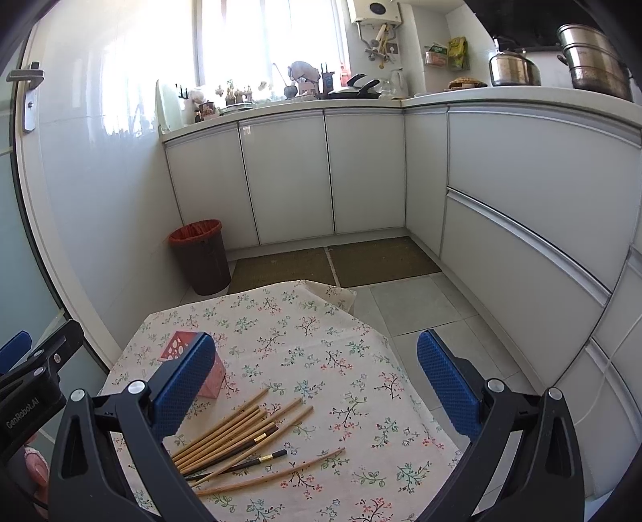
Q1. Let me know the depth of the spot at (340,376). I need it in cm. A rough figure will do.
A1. About 39cm.

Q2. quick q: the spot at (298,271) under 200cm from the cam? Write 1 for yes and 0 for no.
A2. 1

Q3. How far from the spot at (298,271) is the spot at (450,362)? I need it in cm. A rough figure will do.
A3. Estimated: 112cm.

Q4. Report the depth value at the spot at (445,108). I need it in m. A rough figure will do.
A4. The spot at (445,108) sits about 0.68m away.

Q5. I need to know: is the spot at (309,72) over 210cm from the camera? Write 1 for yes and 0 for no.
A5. 0

